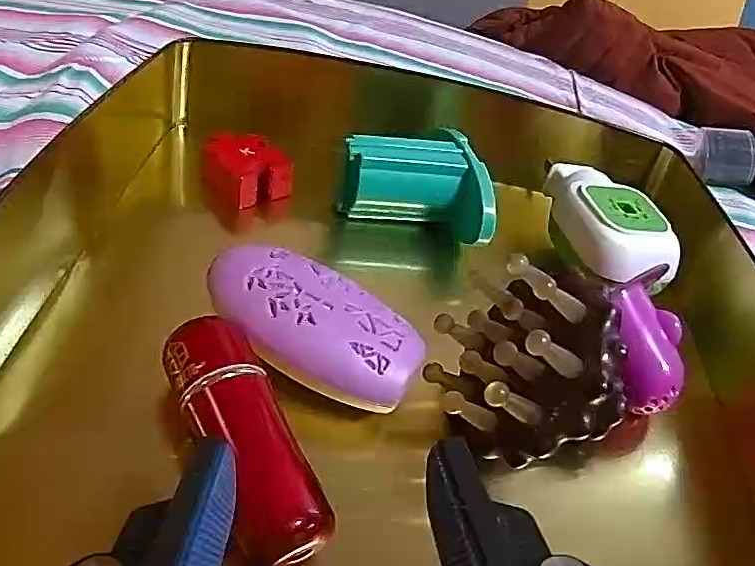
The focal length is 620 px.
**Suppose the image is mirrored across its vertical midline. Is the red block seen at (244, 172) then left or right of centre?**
right

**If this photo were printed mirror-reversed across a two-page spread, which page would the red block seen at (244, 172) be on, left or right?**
right

